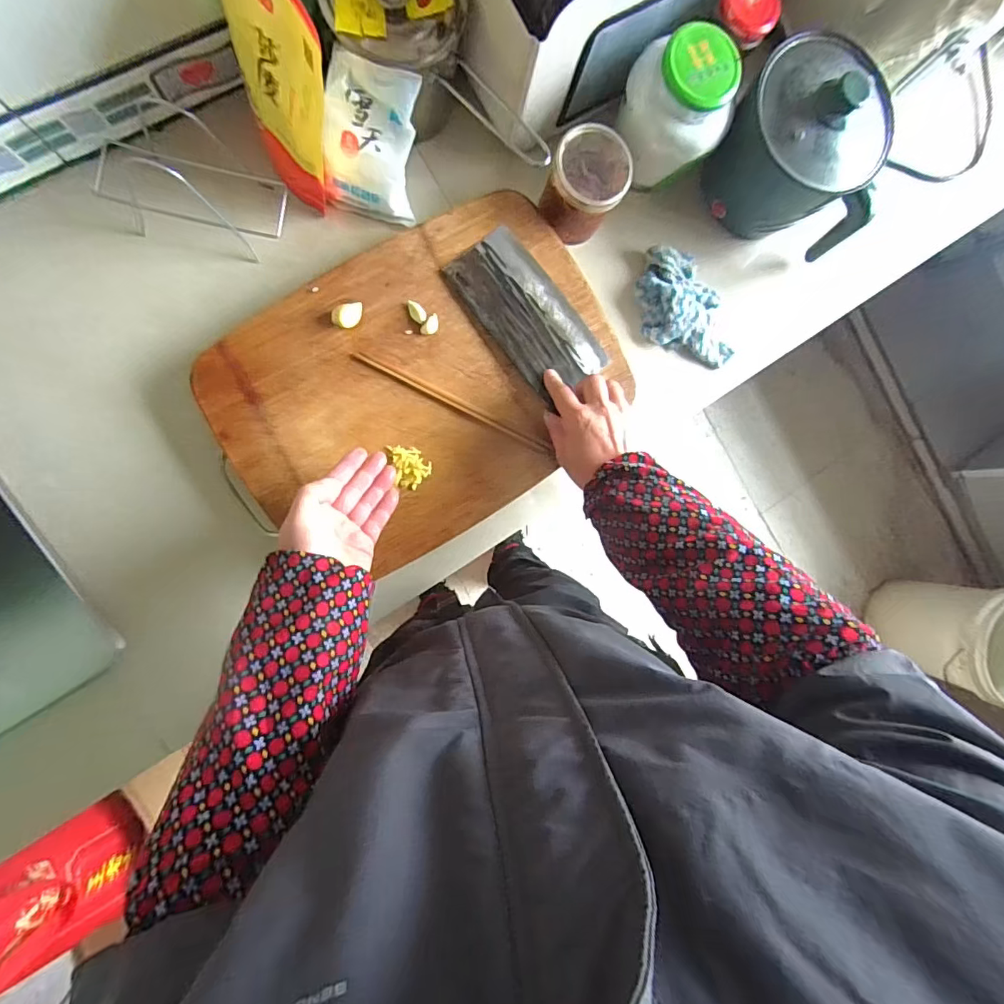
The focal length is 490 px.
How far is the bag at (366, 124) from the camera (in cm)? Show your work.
Edge pixels: (374, 62), (367, 214)
True size ≈ 15.8 cm
Size in pixels = sqrt((374 - 367)^2 + (214 - 62)^2) = 152 px
Distance from the camera = focal length * true size / size in pixels = 490 * 15.8 / 152 = 50.9 cm
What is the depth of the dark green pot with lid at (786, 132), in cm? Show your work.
Edge pixels: (853, 42), (742, 239)
True size ≈ 26.7 cm
Size in pixels = sqrt((853 - 742)^2 + (239 - 42)^2) = 226 px
Distance from the camera = focal length * true size / size in pixels = 490 * 26.7 / 226 = 57.9 cm
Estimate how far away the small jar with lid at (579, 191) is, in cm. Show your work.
Edge pixels: (619, 135), (547, 222)
True size ≈ 12.8 cm
Size in pixels = sqrt((619 - 547)^2 + (222 - 135)^2) = 113 px
Distance from the camera = focal length * true size / size in pixels = 490 * 12.8 / 113 = 55.5 cm
